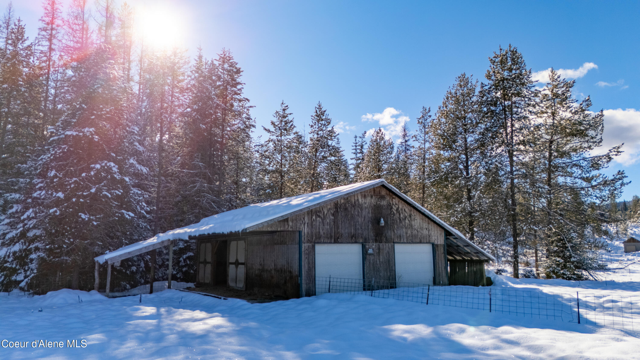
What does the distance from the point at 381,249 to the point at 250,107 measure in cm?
1649

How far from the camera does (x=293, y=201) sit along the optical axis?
16.1 metres

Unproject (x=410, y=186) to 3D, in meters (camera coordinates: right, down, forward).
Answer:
(8.51, 0.62, 35.25)

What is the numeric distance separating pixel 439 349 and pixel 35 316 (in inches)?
424

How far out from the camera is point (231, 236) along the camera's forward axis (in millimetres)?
15266

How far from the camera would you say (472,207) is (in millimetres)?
24656

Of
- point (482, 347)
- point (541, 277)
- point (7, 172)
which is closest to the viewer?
point (482, 347)

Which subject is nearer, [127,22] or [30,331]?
[30,331]

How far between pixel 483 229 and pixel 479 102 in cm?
843

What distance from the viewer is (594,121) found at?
24.0m

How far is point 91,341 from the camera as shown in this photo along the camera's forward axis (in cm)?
720

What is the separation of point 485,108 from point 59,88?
92.4ft

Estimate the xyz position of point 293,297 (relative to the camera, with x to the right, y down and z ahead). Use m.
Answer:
(-0.91, 4.01, 12.77)

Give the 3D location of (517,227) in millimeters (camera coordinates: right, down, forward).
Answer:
(12372, 2951, 23422)

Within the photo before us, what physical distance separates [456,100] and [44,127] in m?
27.9

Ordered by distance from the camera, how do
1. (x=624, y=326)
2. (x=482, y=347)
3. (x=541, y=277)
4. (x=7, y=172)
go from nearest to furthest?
(x=482, y=347) < (x=624, y=326) < (x=7, y=172) < (x=541, y=277)

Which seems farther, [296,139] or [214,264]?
[296,139]

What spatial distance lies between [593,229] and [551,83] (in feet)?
33.8

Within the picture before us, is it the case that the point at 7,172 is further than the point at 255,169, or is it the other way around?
the point at 255,169

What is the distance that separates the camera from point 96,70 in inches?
727

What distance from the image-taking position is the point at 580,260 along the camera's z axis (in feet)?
68.7

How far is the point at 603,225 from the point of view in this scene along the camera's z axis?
75.5ft

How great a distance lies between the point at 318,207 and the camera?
44.8 feet
